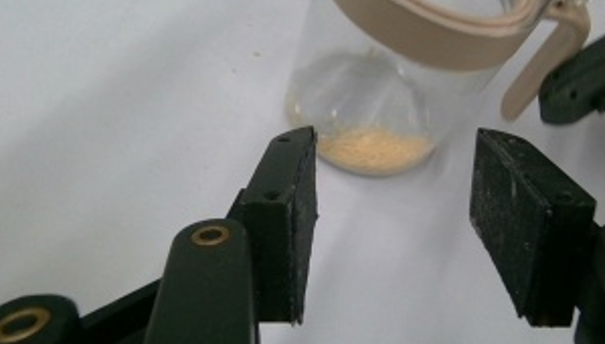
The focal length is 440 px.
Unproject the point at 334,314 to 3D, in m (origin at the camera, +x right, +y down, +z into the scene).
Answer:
(0.013, 0.055, 0.170)

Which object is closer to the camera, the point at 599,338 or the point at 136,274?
the point at 599,338

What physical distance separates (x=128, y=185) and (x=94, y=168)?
15 millimetres

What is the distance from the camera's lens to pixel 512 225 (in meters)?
0.081

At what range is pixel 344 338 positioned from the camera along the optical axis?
6.54 inches

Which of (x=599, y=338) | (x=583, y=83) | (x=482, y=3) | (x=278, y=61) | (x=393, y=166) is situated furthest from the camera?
(x=278, y=61)

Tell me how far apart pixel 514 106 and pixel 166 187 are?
16.8 centimetres

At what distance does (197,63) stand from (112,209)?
80 millimetres

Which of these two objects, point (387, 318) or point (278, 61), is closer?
point (387, 318)

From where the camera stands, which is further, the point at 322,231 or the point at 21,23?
the point at 21,23

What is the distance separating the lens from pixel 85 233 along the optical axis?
168mm

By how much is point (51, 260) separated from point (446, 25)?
0.503ft

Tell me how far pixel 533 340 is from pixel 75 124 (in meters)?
0.211

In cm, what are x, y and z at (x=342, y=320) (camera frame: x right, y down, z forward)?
(1.6, 5.7, 16.9)

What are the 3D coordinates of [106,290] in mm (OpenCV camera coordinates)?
(-67, 41, 160)

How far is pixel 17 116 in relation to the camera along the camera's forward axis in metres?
0.185

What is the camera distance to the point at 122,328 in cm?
7.1

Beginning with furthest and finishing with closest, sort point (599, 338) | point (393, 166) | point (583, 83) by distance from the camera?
point (393, 166) → point (583, 83) → point (599, 338)

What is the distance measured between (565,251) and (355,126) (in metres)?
0.115

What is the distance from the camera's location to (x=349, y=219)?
0.190 m

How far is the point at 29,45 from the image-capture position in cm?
20.2

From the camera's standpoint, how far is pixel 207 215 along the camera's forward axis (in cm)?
17.9

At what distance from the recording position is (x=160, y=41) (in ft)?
0.713
